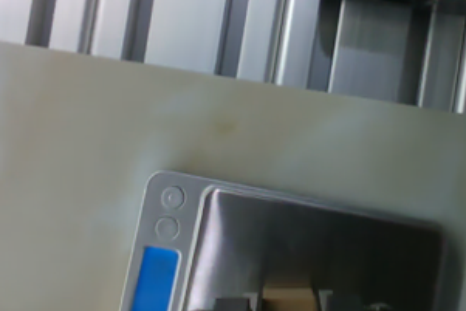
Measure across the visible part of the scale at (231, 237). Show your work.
Physical size: about 12.7 cm
Edge pixels: (130, 259), (446, 241)
Apparent size = sqrt((446 - 130)^2 + (259 - 241)^2) = 317 px
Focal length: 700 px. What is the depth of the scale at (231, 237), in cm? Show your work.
Depth = focal length * physical size / apparent size = 700 * 12.7 / 317 = 28.0 cm
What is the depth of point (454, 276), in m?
0.295
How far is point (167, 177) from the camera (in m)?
0.282
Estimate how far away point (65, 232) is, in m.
0.288
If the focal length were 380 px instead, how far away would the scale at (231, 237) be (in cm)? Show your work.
Depth = focal length * physical size / apparent size = 380 * 12.7 / 317 = 15.2 cm
